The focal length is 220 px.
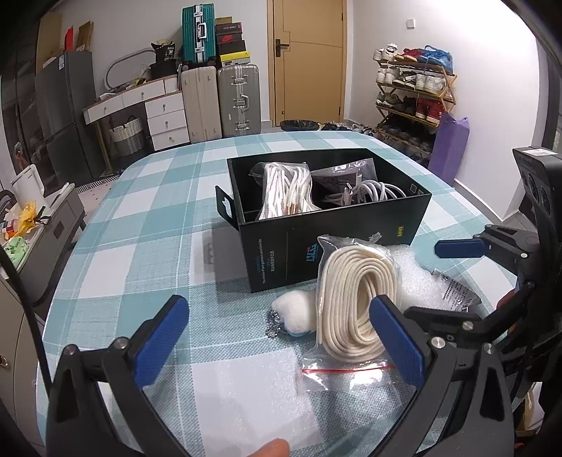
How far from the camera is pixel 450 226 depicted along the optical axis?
244 mm

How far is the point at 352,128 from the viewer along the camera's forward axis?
187.2 cm

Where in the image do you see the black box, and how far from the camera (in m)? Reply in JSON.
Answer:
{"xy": [293, 249], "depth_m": 0.154}

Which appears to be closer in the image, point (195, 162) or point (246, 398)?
point (246, 398)

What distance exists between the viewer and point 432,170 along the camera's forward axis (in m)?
1.142

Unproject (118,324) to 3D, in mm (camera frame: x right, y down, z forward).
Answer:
(-146, 82, 141)

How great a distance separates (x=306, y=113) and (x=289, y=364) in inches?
102.27

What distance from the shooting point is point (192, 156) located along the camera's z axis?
431mm

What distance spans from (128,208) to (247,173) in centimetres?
21.5

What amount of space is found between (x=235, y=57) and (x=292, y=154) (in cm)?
183.8

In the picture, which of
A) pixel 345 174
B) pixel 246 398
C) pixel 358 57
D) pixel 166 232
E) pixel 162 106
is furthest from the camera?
pixel 358 57

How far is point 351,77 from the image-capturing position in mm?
1982

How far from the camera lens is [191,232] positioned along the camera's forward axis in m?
0.237

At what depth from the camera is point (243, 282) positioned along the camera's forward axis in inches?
7.30

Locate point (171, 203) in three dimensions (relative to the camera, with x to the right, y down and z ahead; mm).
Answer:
(-159, -45, 286)

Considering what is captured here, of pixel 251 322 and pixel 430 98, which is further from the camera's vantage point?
pixel 430 98

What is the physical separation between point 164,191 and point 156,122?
5.476 ft

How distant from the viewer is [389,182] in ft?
0.705
